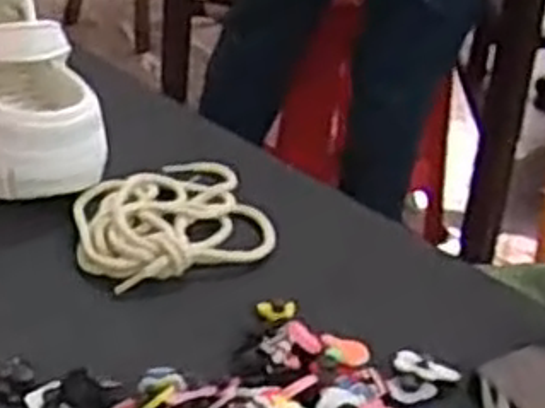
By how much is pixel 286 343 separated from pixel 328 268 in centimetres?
18.1

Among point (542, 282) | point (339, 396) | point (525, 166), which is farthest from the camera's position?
point (525, 166)

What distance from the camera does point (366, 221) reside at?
772 mm

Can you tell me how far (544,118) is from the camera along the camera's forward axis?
95.23 inches

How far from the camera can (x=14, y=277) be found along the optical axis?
25.15 inches

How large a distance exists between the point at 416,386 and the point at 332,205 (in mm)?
230

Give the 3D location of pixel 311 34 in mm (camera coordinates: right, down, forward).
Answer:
(66, -290, 1892)

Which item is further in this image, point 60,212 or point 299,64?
point 299,64

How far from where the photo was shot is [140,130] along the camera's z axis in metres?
0.88

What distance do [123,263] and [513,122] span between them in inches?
58.44

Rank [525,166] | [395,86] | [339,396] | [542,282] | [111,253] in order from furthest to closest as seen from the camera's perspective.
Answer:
1. [525,166]
2. [395,86]
3. [542,282]
4. [111,253]
5. [339,396]

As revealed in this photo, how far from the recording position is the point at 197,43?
260.6 cm

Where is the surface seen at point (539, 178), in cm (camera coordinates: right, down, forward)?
(49.5, -4.7, 209.3)

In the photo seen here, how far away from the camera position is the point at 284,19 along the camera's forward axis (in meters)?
1.91

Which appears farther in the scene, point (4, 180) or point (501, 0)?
point (501, 0)

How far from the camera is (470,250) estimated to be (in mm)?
2151

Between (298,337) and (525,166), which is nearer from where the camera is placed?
(298,337)

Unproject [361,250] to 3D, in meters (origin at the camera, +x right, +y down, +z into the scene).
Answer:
(0.061, 0.032, 0.764)

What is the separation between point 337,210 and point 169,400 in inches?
11.27

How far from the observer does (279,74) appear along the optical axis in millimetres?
1968

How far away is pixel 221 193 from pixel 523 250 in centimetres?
150.3

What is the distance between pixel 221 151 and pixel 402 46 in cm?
97.8

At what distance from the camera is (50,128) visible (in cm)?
69.5
